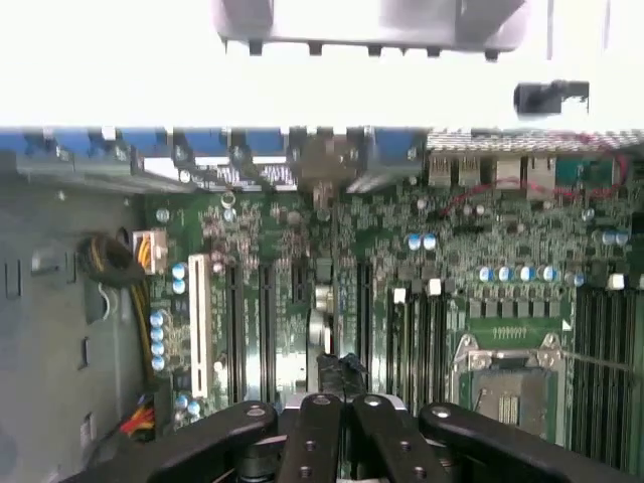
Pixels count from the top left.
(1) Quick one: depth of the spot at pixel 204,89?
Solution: Looks like 9.6 cm.
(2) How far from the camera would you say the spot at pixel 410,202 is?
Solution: 24.9 cm, roughly.
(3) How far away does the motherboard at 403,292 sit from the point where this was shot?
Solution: Close to 23.4 cm.
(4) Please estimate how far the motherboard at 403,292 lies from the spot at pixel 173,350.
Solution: Close to 14.7 cm.
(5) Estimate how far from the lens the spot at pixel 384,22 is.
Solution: Its depth is about 25.7 cm.
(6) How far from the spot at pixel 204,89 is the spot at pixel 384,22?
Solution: My estimate is 20.6 cm.
